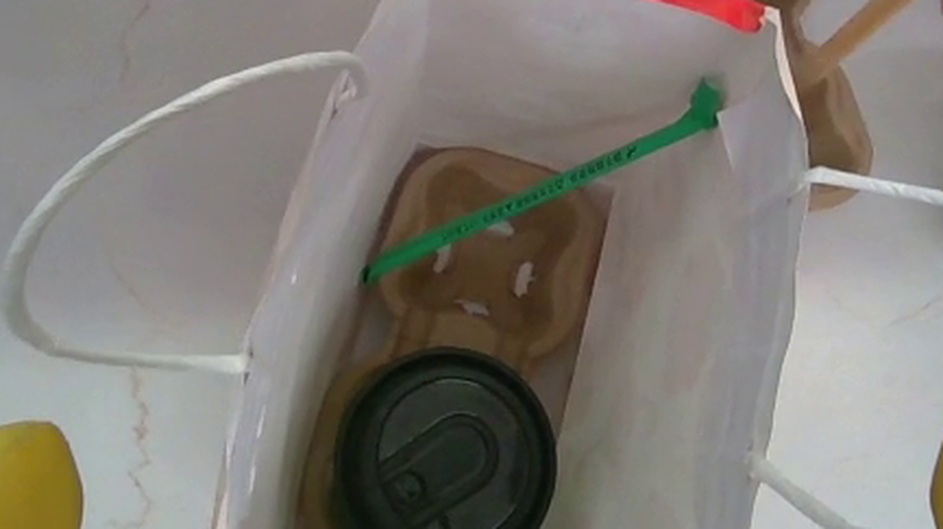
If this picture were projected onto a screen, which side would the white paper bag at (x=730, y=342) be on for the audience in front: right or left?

Right.

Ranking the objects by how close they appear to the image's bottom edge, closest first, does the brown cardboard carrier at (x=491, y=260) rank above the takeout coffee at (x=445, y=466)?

No.

